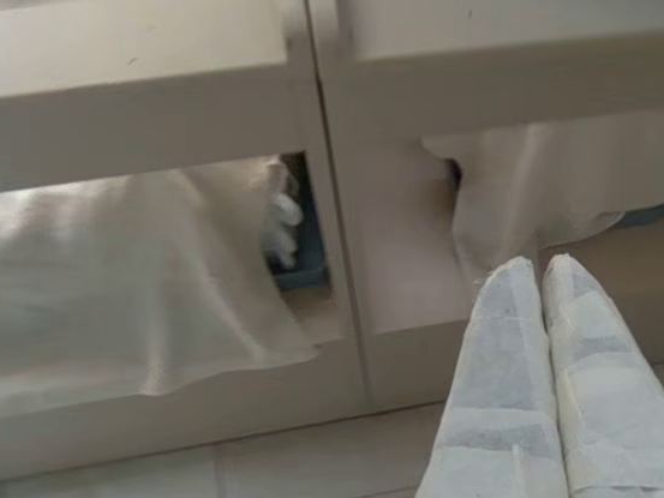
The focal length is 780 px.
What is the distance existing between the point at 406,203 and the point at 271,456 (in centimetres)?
52.0

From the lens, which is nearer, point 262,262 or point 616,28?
point 616,28

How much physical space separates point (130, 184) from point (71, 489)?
0.689 meters

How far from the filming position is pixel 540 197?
2.718ft

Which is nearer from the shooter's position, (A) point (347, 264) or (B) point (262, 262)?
(A) point (347, 264)

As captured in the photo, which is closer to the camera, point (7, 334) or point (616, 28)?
point (616, 28)

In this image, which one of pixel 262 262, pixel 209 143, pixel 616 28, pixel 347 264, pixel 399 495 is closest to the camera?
pixel 616 28

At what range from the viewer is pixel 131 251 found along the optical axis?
0.826 meters

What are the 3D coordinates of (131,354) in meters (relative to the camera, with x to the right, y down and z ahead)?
(-0.214, 0.118, 0.903)

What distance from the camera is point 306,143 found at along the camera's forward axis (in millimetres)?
549

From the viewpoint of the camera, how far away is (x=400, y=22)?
1.538 ft

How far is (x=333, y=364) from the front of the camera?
0.985 meters

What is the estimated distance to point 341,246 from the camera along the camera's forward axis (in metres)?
0.702

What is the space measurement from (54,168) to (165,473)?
845 millimetres

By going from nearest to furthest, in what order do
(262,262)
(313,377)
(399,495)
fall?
(262,262) → (313,377) → (399,495)

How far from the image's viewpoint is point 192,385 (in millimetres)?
976

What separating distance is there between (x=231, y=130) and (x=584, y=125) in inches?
15.21

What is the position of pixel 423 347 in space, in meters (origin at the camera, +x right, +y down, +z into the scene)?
(0.117, 0.124, 0.976)

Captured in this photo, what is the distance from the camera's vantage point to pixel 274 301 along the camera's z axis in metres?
0.892

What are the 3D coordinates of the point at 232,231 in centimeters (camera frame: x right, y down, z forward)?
(-9.6, -1.7, 83.1)

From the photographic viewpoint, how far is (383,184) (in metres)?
0.993

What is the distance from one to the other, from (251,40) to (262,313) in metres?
0.461

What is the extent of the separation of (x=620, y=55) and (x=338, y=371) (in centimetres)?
62.9
